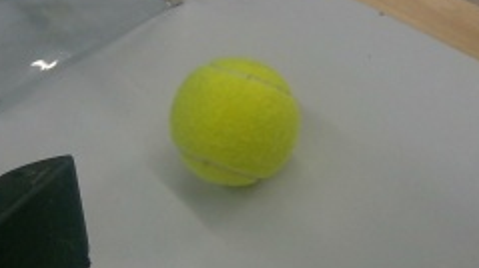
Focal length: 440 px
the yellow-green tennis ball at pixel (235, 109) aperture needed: 6 centimeters
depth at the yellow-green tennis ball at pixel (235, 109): 20 centimeters
